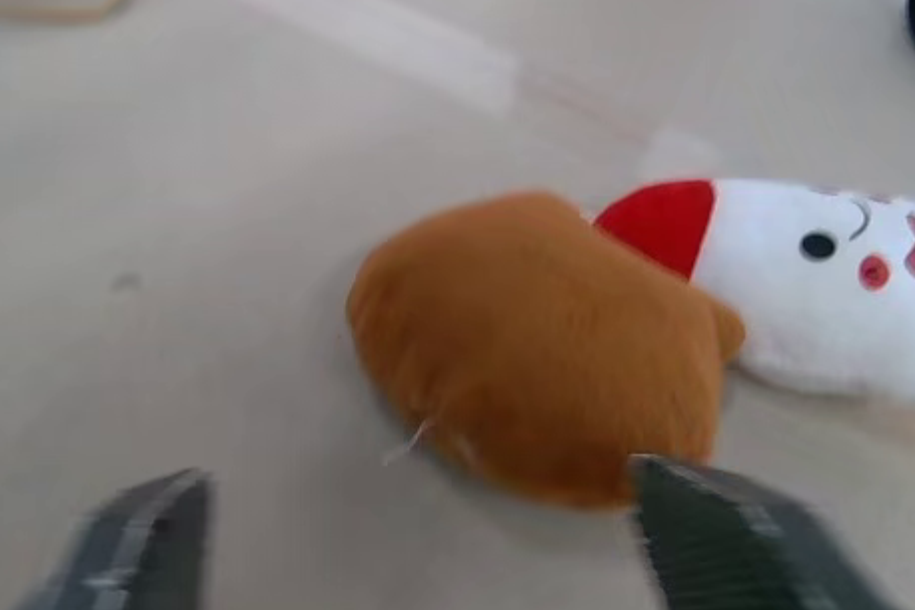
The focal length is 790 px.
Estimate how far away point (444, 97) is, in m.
0.33
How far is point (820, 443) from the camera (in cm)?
22.2
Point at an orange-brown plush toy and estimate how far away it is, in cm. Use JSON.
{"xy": [548, 357], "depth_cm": 17.0}
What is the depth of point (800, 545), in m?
0.07
